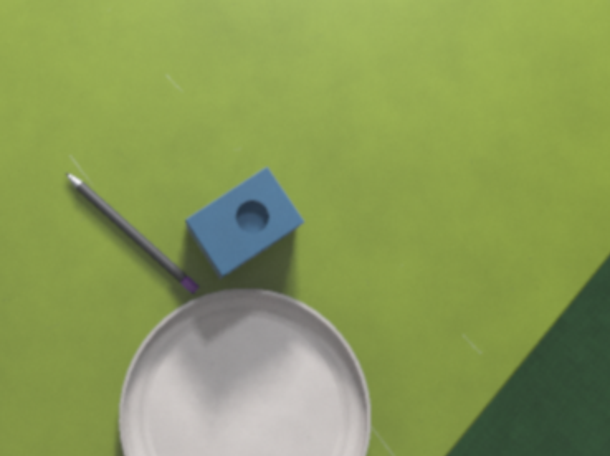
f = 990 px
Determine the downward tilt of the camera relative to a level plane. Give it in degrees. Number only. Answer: 81
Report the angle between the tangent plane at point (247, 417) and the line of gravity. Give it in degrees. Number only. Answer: 90
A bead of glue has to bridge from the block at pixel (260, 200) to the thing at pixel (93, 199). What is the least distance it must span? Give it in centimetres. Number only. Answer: 1.6
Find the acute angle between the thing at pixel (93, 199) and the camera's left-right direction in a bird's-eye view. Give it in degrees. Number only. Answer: 41
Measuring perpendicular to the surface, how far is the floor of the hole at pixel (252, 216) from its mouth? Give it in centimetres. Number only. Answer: 0.8
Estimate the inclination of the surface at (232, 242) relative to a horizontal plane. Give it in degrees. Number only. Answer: 0
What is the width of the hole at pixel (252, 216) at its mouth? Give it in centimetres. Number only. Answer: 2.3
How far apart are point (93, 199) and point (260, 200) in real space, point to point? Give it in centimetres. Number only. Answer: 12.8
